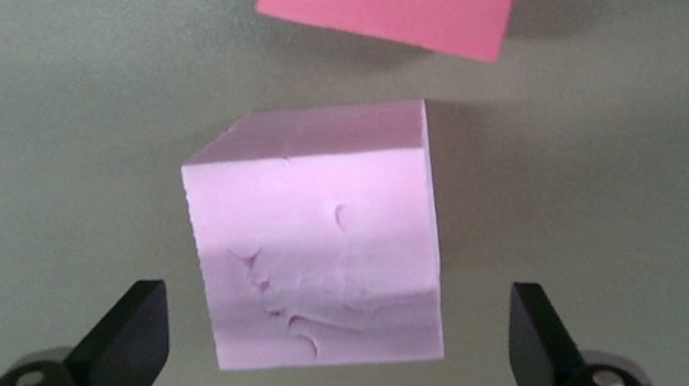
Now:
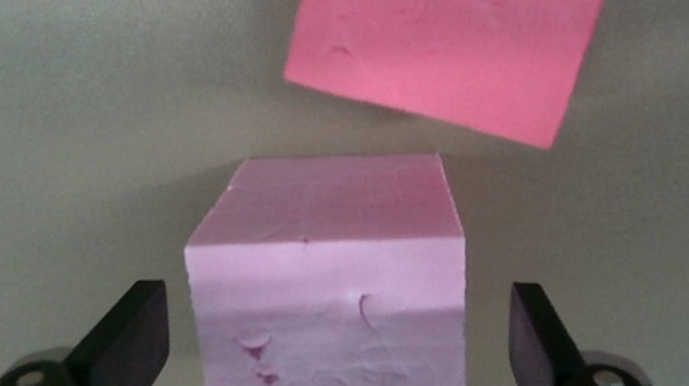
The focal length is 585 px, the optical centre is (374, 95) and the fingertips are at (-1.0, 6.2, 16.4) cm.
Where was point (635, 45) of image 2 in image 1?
out of view
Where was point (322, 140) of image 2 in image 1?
[316, 91]
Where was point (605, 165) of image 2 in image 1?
[582, 104]
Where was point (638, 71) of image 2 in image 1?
[607, 11]
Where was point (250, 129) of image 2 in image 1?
[252, 86]
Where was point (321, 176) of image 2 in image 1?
[311, 119]
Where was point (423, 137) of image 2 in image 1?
[409, 86]
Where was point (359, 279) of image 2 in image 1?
[334, 191]
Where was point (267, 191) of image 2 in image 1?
[261, 130]
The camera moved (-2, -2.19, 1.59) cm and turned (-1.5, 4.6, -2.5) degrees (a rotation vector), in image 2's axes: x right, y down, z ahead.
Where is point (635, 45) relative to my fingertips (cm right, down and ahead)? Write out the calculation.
In image 1: out of view, so can't triangulate
Depth by eye ≈ 17.9 cm
Right of the camera = (x - centre x) × depth / focal length = (635 - 374) × 17.9 / 585 = 8.0 cm
Down from the camera = (y - centre y) × depth / focal length = (45 - 95) × 17.9 / 585 = -1.5 cm
From the fingertips = (right, down, depth) - fingertips = (8.0, -1.5, 17.9) - (-1.0, 6.2, 16.4) = (9.0, -7.7, 1.5) cm
Would closing now pinch that exact spot? no
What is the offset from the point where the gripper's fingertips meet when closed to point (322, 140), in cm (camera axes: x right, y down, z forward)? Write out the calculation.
In image 1: (316, 91)
Lens distortion: small
Corrected for the turn = (316, 91) rotated by (1.5, -4.6, 2.5) degrees = (269, 72)
Disparity in y = 72 - 140 = -68 px
Pixels from centre = 72 - 95 = -23 px
Depth = (focal length × move down - pixels from centre × move ahead) / disparity = (585 × (-2.19) - (-23) × 1.59) / (-68) = (-1281.15 - (-36.57)) / (-68) = -1244.58 / (-68) = 18.3 cm
Right of the camera = (x - centre x) × depth / focal length = (322 - 374) × 18.3 / 585 = -1.6 cm
Down from the camera = (y - centre y) × depth / focal length = (140 - 95) × 18.3 / 585 = 1.4 cm
From the fingertips = (right, down, depth) - fingertips = (-1.6, 1.4, 18.3) - (-1.0, 6.2, 16.4) = (-0.6, -4.8, 1.9) cm
Would closing now pinch that exact spot? no
